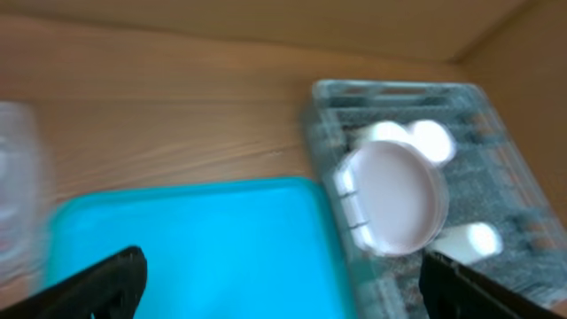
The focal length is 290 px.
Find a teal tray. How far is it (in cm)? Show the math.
Position in the image: (236, 239)
Opposite edges: (50, 251), (340, 247)
Span in pixels = sqrt((340 - 50)**2 + (251 - 247)**2) = 290 px
Real span ~ 42.8 cm
Depth = focal length * real span / span in pixels = 290 * 42.8 / 290 = 42.8 cm
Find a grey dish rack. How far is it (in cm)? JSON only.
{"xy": [494, 191], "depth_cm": 70.6}
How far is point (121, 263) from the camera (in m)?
0.08
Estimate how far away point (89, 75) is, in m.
0.49
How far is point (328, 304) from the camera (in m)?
0.47
